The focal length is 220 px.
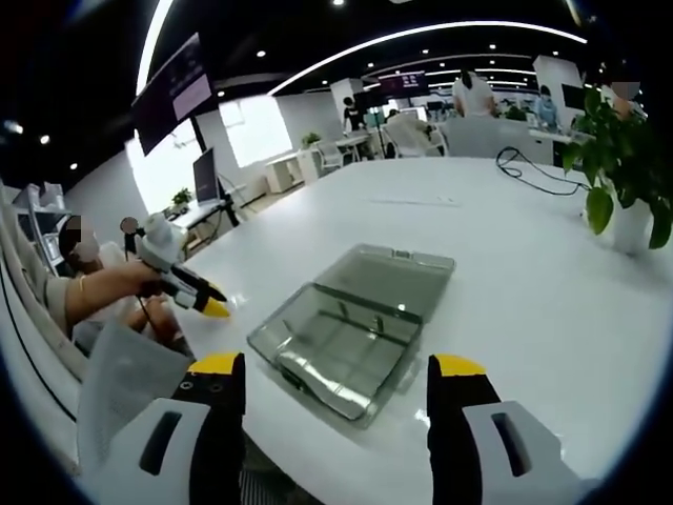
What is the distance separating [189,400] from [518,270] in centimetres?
38.8

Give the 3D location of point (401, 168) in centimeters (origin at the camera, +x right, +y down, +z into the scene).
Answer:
(27.7, -38.3, 88.4)

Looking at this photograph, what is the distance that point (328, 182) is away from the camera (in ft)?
3.27

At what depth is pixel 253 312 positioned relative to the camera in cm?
34.5

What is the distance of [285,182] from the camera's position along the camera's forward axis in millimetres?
4626

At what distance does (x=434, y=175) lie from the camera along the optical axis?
70.2 centimetres

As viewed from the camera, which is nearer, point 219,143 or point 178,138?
point 178,138

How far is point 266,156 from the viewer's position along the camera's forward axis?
15.674 feet

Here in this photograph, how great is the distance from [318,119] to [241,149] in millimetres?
2350

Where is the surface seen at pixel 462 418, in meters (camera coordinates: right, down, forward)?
(0.058, 0.075, 0.071)

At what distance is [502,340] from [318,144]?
12.698 feet

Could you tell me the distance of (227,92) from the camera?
372.8cm

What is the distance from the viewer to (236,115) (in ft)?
13.35

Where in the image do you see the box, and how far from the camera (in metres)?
(347,337), 0.257 metres

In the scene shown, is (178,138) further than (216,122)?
No

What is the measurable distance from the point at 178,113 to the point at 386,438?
1135 mm

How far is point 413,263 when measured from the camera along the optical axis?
29.7cm
